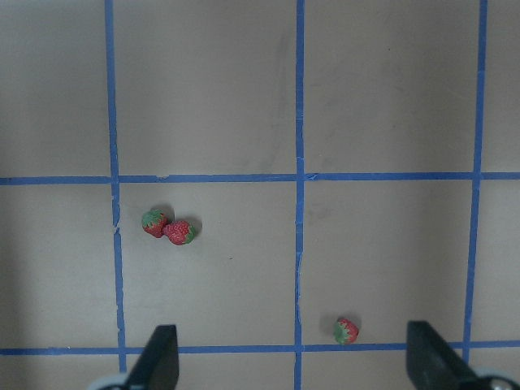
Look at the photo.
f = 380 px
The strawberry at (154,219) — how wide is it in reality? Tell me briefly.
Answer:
To grasp the strawberry at (154,219), the gripper must open about 2.8cm.
